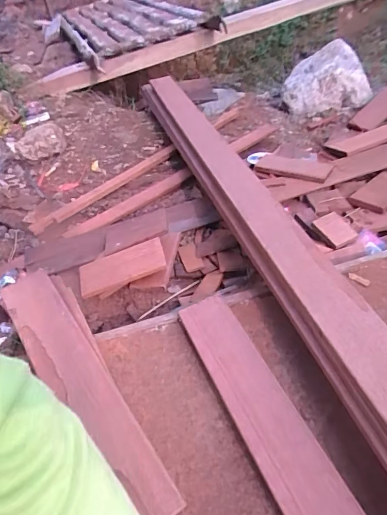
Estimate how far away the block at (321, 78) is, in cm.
107.1
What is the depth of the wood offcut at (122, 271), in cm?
66.7
